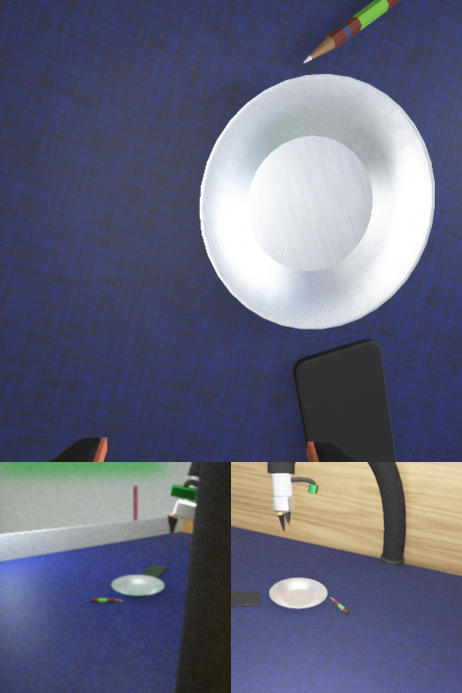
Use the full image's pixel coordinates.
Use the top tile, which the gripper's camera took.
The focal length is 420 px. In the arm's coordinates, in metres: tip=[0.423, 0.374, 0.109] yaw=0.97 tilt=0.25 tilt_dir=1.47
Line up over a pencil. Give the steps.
Pencil: at (352, 26)
Where the gripper would land: (153, 290)
Error right in the image ≈ 0.130 m
Error up in the image ≈ 0.175 m
Image right, in the arm's axes = (cos(yaw), sin(yaw)) = (cos(0.97), sin(0.97)) = (0.565, 0.825)
Image up, in the arm's axes = (-sin(yaw), cos(yaw)) = (-0.825, 0.565)
Move = error right × image right + error up × image up = 0.130 × (0.565, 0.825) + 0.175 × (-0.825, 0.565) = (-0.071, 0.206) m
Goal = tip + move = (0.423, 0.374) + (-0.071, 0.206) = (0.352, 0.580) m
Distance to move = √((-0.071)² + 0.206²) = 0.218 m
Lined up to begin with (within 0.02 m)? 0.218 ≥ 0.02, so no
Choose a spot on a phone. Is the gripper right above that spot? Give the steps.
Phone: at (347, 401)
Where the gripper would land: (153, 290)
Error right in the image ≈ 0.143 m
Error up in the image ≈ -0.090 m
Image right, in the arm's axes = (cos(yaw), sin(yaw)) = (cos(0.97), sin(0.97)) = (0.565, 0.825)
Image up, in the arm's axes = (-sin(yaw), cos(yaw)) = (-0.825, 0.565)
Move = error right × image right + error up × image up = 0.143 × (0.565, 0.825) + (-0.090) × (-0.825, 0.565) = (0.155, 0.067) m
Goal = tip + move = (0.423, 0.374) + (0.155, 0.067) = (0.578, 0.441) m
Distance to move = √(0.155² + 0.067²) = 0.169 m
Lined up (within 0.02 m)? 0.169 ≥ 0.02, so no
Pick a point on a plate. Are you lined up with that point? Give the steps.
Plate: at (317, 201)
Where the gripper would land: (153, 290)
Error right in the image ≈ 0.113 m
Error up in the image ≈ 0.059 m
Image right, in the arm's axes = (cos(yaw), sin(yaw)) = (cos(0.97), sin(0.97)) = (0.565, 0.825)
Image up, in the arm's axes = (-sin(yaw), cos(yaw)) = (-0.825, 0.565)
Move = error right × image right + error up × image up = 0.113 × (0.565, 0.825) + 0.059 × (-0.825, 0.565) = (0.015, 0.127) m
Goal = tip + move = (0.423, 0.374) + (0.015, 0.127) = (0.438, 0.501) m
Distance to move = √(0.015² + 0.127²) = 0.128 m
Lined up (within 0.02 m)? 0.128 ≥ 0.02, so no
